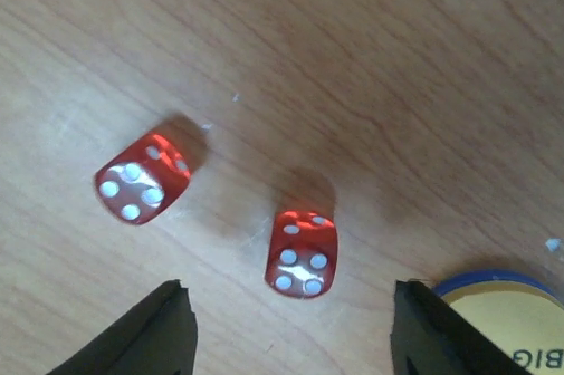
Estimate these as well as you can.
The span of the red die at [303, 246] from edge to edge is 0.6 inches.
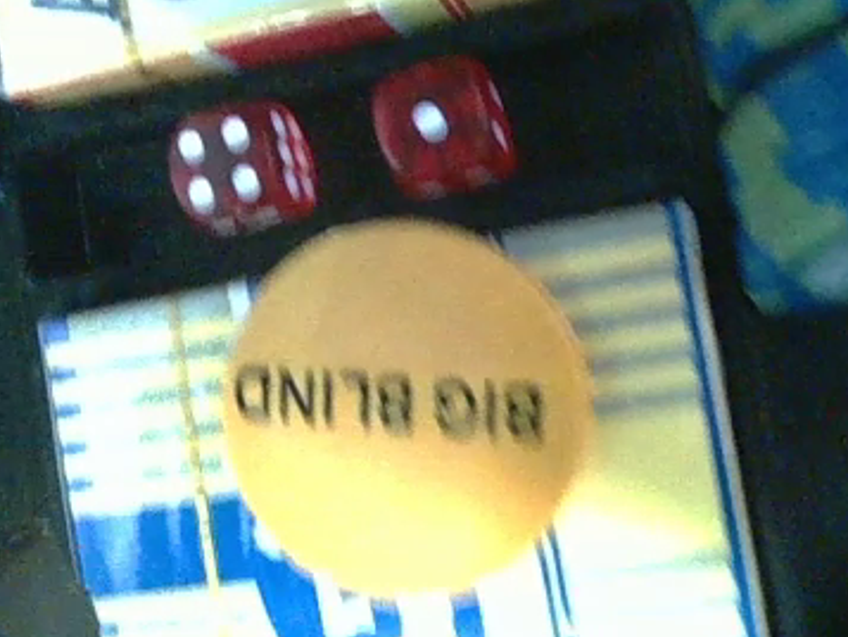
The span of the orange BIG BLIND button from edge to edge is 1.8 inches.
